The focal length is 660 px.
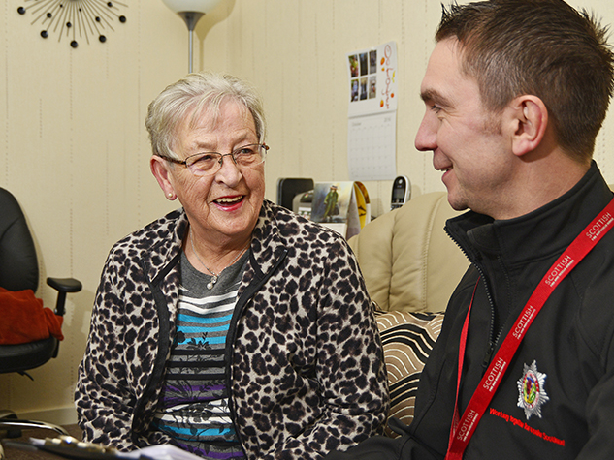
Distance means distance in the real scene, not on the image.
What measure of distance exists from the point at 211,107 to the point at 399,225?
3.17 ft

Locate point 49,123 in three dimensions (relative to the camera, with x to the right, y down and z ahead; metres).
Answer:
(-1.39, -0.58, 3.66)

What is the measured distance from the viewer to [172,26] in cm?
402

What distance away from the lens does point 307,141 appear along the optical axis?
340 centimetres

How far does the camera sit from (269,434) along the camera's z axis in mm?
1317

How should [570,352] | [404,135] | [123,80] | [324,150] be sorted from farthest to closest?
[123,80] → [324,150] → [404,135] → [570,352]

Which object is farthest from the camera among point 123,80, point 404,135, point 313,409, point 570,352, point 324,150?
point 123,80

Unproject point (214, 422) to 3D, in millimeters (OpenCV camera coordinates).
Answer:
(-189, 398, 1360)

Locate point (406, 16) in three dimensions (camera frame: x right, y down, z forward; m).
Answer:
(0.41, -0.87, 2.69)

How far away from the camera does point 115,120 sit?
3825 mm

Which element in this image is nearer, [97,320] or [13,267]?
[97,320]

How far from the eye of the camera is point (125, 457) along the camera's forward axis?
657 millimetres

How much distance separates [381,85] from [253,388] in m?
1.82

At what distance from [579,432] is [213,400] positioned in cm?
80

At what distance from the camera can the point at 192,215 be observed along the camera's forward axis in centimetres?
146

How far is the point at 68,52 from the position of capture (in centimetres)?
371

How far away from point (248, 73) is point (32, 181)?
1.36 meters

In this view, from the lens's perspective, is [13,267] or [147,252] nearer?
[147,252]

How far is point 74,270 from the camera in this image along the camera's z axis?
12.3ft

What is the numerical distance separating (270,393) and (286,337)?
0.12 m

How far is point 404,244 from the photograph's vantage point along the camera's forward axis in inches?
83.5

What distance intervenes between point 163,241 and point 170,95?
1.04 ft

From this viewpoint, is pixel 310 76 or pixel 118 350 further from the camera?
pixel 310 76
